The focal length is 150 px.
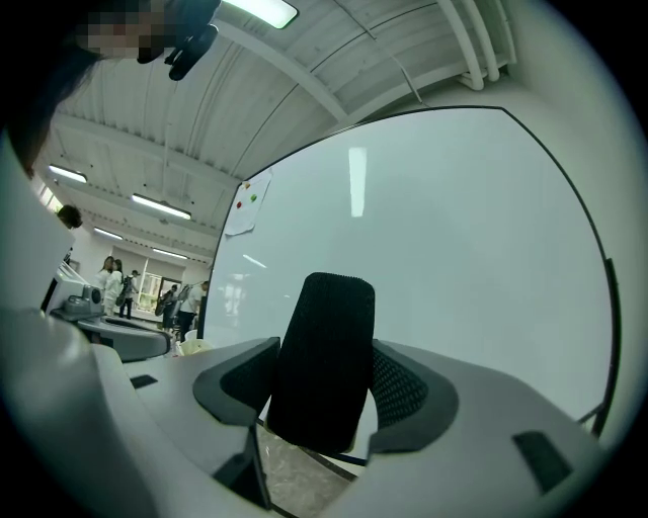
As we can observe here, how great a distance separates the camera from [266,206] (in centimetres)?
48.4

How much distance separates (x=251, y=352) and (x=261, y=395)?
0.030m

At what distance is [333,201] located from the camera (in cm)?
36.0

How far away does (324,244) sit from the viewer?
0.333 meters

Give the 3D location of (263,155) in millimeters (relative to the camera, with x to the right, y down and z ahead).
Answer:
(-776, -1369, 1668)

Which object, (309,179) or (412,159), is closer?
(412,159)

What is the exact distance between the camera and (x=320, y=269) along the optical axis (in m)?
0.317

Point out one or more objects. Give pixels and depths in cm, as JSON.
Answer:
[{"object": "whiteboard", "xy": [435, 262], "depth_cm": 22.5}]

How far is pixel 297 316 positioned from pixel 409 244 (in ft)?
0.788

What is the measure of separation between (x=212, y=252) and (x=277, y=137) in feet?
15.281

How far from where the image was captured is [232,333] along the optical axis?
0.383 m

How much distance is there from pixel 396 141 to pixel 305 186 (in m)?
0.294

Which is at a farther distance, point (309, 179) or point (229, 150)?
point (229, 150)

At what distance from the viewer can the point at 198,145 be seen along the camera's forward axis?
4.377 ft

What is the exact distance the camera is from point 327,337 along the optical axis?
0.303ft

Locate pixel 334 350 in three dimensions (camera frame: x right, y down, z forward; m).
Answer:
(0.007, 0.056, 0.088)

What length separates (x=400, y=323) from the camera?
0.733 feet

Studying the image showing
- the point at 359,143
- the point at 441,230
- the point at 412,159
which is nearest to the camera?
the point at 441,230
